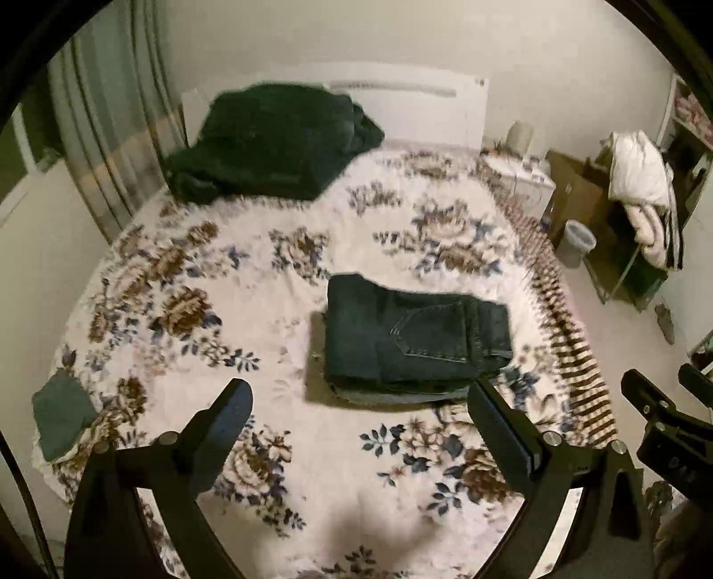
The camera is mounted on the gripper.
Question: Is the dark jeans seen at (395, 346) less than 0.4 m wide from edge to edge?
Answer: Yes

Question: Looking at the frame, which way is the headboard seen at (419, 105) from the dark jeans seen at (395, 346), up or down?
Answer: up

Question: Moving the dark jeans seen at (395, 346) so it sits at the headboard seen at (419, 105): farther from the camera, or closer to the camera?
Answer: farther

